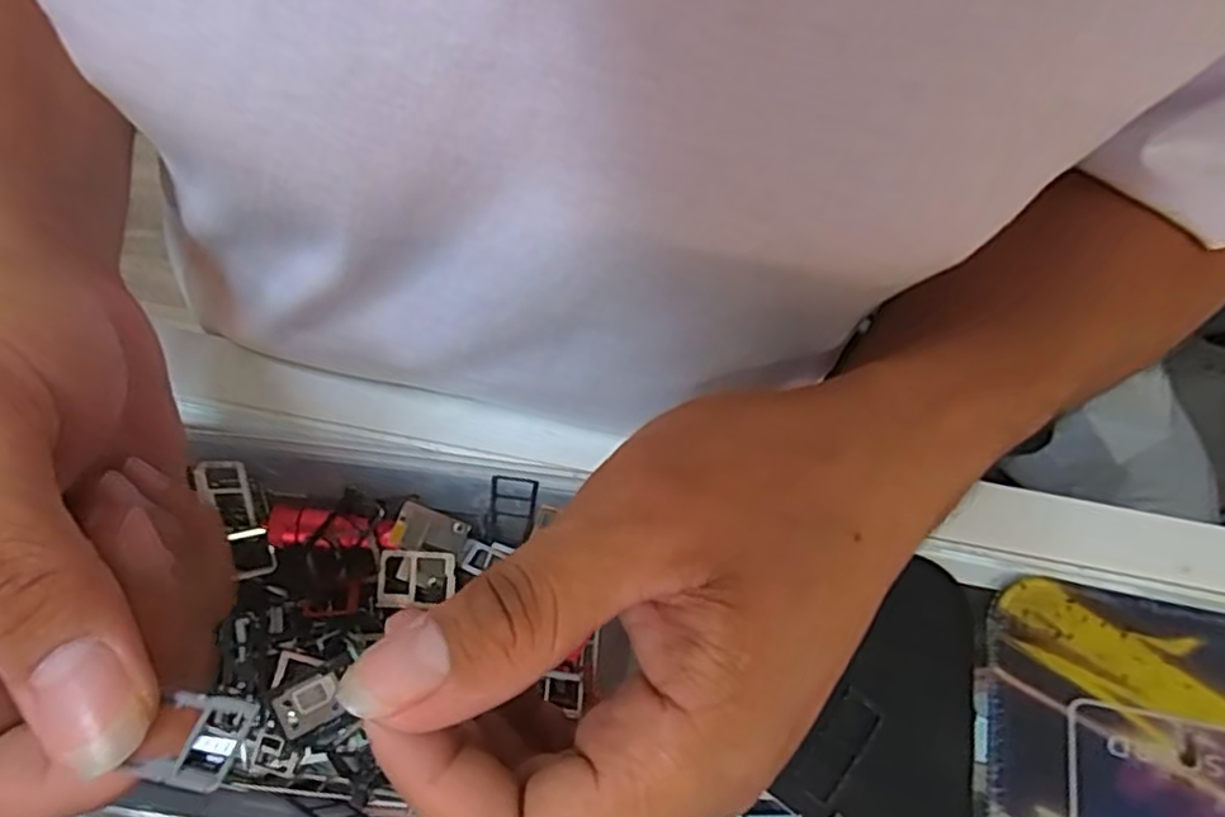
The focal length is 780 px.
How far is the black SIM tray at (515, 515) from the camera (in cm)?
25.4
